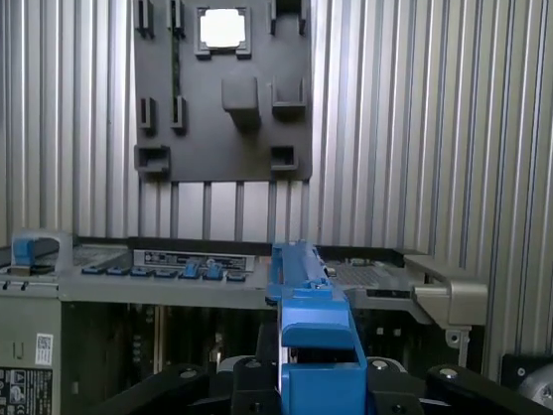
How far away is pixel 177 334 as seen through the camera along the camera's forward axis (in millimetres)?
459

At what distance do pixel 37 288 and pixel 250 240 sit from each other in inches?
9.14

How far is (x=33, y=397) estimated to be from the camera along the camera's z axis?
1.017 ft

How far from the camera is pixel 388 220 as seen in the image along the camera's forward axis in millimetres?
475

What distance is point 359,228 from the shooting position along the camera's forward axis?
475 millimetres

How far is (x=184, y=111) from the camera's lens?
45.3 centimetres

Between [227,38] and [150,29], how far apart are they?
8.8cm

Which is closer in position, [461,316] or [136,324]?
[461,316]

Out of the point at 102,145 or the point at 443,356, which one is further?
the point at 102,145

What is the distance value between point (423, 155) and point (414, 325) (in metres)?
0.200

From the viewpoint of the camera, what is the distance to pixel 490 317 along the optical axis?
0.490 meters

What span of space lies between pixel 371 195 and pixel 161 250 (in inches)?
10.11

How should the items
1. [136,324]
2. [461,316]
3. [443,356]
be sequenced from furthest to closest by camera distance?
[136,324] → [443,356] → [461,316]

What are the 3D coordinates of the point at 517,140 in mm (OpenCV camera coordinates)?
(293, -81, 479)

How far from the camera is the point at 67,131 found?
0.464 metres

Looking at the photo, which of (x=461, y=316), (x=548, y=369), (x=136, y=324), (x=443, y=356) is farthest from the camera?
(x=548, y=369)

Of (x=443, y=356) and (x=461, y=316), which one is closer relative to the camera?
(x=461, y=316)

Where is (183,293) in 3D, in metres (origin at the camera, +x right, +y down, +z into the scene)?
(-0.073, 0.067, 0.305)

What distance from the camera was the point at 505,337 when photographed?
19.26 inches

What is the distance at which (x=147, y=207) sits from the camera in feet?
1.535

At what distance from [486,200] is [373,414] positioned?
453mm

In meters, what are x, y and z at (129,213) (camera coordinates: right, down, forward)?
(-0.175, 0.008, 0.467)

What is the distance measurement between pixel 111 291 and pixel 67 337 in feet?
0.209
